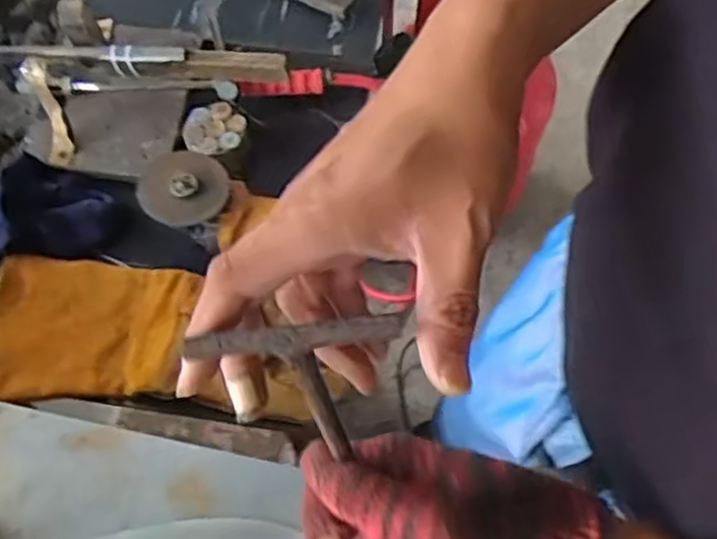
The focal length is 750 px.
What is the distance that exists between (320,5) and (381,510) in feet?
2.719

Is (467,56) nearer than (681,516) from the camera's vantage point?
Yes

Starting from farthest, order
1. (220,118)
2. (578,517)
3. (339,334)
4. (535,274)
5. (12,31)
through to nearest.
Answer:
(12,31), (220,118), (535,274), (578,517), (339,334)

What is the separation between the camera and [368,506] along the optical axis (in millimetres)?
327

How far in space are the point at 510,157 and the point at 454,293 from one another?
60 mm

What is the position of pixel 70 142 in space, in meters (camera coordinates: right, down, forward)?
(-0.344, -0.151, 0.900)

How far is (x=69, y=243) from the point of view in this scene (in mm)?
855

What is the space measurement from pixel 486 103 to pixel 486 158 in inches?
0.81

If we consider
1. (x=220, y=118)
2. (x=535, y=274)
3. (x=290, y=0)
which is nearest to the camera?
(x=535, y=274)

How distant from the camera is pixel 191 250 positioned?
867 millimetres

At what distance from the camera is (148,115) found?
0.931 m

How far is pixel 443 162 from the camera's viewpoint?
27.3 centimetres

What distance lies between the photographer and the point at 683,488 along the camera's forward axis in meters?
0.333

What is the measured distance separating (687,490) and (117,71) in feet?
2.591

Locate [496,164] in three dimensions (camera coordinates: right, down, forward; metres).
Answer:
(0.051, -0.039, 0.282)

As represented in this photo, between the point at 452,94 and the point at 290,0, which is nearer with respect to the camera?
the point at 452,94

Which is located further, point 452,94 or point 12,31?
point 12,31

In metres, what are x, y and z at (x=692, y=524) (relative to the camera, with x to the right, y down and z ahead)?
(0.152, 0.116, 0.343)

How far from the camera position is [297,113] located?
0.963m

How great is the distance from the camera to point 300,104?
0.959 m

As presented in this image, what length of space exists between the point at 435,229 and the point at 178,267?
2.046ft

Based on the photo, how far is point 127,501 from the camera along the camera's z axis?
1.983 ft

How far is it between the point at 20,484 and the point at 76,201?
1.235ft
